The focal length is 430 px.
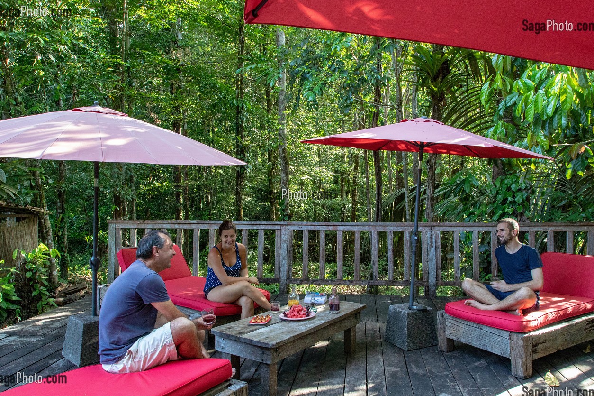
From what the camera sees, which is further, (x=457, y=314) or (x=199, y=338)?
(x=457, y=314)

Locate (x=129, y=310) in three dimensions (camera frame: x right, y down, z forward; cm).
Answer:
(-97, 65, 250)

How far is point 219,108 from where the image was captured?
9338 millimetres

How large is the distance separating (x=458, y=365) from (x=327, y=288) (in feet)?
23.6

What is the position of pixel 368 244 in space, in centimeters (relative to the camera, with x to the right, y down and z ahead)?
(214, 137, 1298)

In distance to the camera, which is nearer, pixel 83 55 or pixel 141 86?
pixel 83 55

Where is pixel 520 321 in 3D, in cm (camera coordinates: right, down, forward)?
(166, 91, 323)

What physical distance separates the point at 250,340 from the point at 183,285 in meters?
1.68

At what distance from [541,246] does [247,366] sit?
458cm

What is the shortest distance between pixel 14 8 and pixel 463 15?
676cm

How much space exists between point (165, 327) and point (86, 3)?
7029mm

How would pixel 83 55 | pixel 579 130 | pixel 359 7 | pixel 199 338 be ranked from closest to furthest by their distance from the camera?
pixel 359 7 < pixel 199 338 < pixel 579 130 < pixel 83 55

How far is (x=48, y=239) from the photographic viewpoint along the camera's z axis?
261 inches

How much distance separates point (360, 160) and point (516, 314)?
12.9 metres

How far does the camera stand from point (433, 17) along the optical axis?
4.63ft

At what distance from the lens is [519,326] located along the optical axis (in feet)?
10.6

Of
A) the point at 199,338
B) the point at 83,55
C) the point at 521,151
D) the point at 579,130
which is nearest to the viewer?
the point at 199,338

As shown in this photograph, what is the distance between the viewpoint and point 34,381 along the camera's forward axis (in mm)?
3096

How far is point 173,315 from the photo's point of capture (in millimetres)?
2573

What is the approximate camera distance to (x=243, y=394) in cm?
243

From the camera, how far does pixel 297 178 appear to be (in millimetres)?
12263

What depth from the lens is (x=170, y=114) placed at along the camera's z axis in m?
9.47

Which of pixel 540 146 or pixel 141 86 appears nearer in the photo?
pixel 540 146
